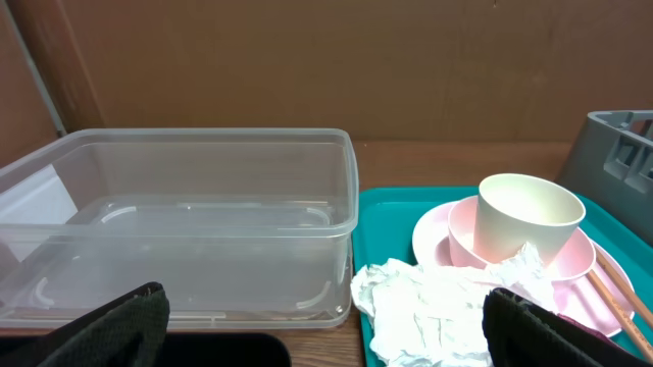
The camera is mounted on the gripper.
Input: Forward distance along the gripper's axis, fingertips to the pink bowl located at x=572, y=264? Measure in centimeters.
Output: 15.1 centimeters
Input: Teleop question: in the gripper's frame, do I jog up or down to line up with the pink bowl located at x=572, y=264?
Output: down
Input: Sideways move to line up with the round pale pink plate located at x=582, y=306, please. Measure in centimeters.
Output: 21.9 centimeters right
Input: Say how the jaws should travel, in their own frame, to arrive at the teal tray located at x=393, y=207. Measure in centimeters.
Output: 8.4 centimeters right / 13.9 centimeters down / 29.4 centimeters forward
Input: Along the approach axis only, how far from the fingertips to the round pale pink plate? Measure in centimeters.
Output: 13.6 centimeters
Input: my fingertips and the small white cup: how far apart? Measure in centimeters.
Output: 27.0 centimeters
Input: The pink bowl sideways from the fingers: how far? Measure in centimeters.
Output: 21.0 centimeters right
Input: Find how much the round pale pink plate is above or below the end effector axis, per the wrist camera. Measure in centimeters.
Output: 14.5 centimeters down
